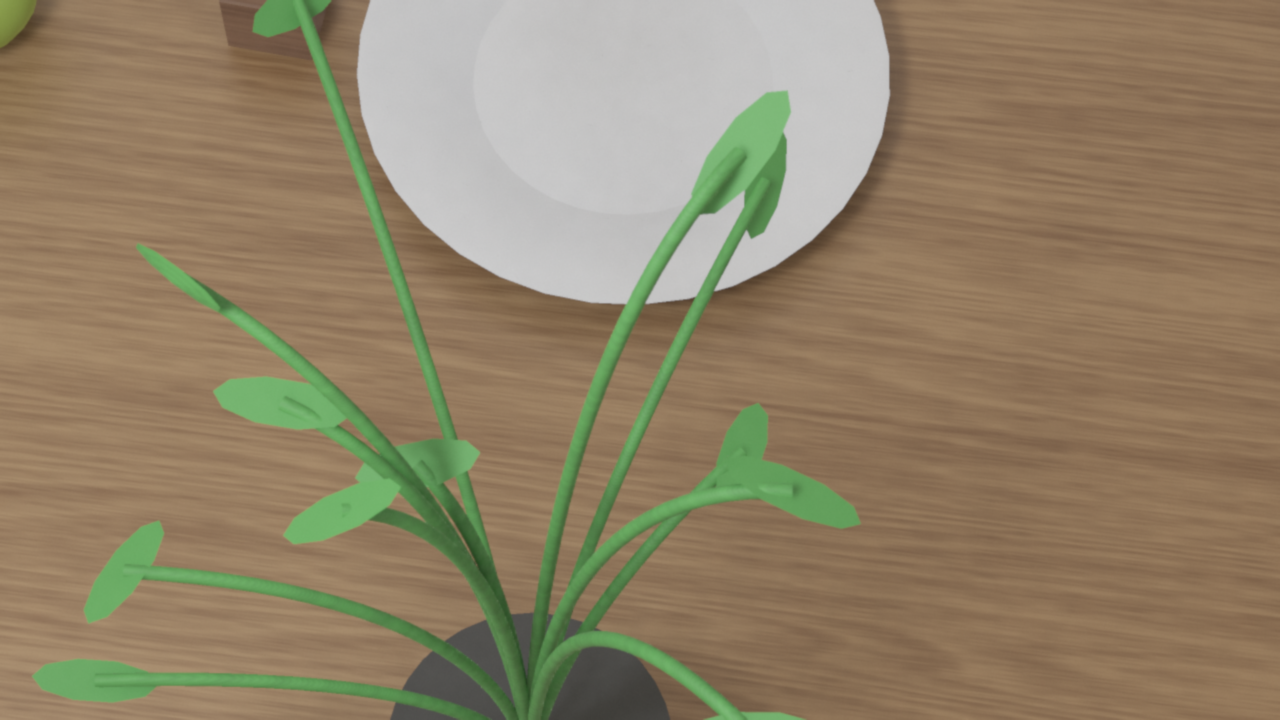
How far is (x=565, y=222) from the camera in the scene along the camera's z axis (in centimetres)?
99.4

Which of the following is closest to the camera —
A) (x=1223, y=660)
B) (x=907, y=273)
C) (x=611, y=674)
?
(x=611, y=674)

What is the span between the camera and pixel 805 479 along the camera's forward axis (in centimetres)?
62.4

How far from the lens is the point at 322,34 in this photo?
103.4cm

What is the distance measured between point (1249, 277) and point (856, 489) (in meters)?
0.176

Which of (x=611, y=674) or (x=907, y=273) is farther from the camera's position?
(x=907, y=273)

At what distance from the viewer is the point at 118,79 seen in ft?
3.355

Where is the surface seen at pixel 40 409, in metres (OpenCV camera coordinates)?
(-0.219, 0.018, 0.964)

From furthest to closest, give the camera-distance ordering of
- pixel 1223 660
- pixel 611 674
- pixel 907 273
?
pixel 907 273
pixel 1223 660
pixel 611 674

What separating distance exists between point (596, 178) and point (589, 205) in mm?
12

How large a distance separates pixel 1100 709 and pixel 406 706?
0.253 m

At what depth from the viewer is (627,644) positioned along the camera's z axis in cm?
64.7

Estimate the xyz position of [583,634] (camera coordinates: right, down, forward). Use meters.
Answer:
(-0.015, 0.071, 0.678)

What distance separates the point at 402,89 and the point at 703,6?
0.410ft

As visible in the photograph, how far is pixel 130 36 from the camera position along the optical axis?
40.58 inches

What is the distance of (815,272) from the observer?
39.23 inches

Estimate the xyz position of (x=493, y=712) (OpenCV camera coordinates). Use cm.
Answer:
(-4.6, 11.2, 83.6)

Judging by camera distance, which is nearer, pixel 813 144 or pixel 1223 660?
pixel 1223 660

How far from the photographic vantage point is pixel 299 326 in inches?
38.61

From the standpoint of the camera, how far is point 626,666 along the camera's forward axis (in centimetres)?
84.4

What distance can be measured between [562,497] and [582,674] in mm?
190

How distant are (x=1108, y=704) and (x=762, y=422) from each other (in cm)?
22.6
